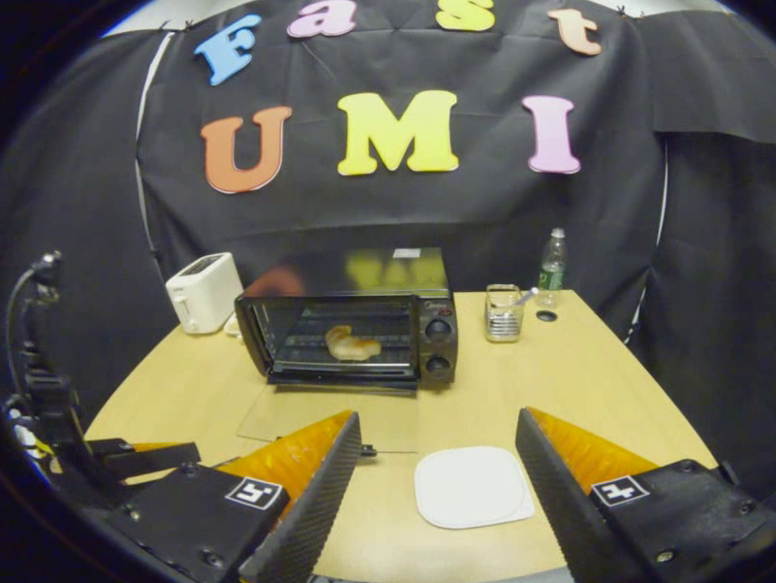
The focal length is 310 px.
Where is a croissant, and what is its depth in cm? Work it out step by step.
Pixel: (352, 348)
Edge pixels: (326, 342), (379, 342)
Apparent span = 379 - 326 = 53 px
Physical span: about 9.3 cm
Distance = focal length * physical span / apparent span = 310 * 9.3 / 53 = 54.4 cm
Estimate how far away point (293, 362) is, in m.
0.499
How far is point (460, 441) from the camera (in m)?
0.400
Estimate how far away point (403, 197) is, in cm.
87.5
